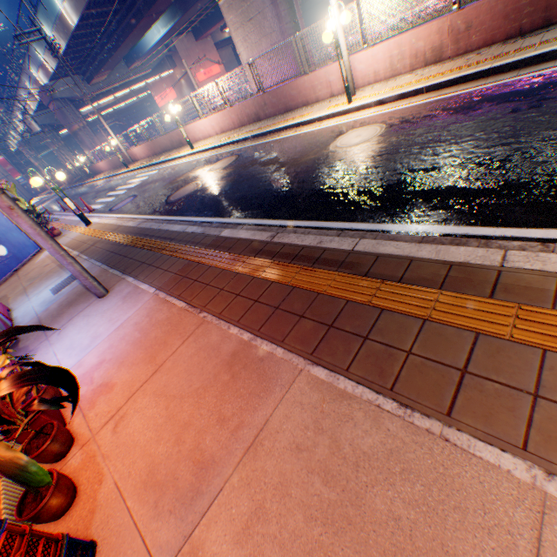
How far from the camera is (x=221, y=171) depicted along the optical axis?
32.7 feet

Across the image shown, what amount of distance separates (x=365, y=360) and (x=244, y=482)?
1.18 metres

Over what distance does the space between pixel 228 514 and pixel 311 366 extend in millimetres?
1099

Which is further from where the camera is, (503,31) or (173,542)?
(503,31)

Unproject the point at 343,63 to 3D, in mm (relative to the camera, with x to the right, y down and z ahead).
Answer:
(1923, -6387, 8258)

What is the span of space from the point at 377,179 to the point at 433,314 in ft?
10.7

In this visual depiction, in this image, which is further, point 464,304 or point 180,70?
point 180,70

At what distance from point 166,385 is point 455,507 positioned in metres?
2.45

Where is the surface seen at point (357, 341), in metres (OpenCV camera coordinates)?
(0.65, 0.52, 2.30)

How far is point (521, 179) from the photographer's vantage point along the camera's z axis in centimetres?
331

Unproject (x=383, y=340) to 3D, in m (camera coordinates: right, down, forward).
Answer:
(0.83, 0.49, 2.21)

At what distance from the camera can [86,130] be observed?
3288 centimetres

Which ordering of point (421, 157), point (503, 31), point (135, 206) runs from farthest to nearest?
point (135, 206)
point (503, 31)
point (421, 157)

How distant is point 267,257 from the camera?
12.7 feet

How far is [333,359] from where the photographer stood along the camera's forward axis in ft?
7.42

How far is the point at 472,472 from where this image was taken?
145 centimetres

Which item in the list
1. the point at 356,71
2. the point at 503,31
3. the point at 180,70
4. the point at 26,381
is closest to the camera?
the point at 26,381

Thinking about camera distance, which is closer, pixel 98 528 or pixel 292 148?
pixel 98 528

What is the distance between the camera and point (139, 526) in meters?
1.90

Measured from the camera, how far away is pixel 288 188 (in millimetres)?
6102

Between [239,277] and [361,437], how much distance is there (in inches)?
97.5

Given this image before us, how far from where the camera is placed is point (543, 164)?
3.36 metres

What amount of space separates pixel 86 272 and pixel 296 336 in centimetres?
417
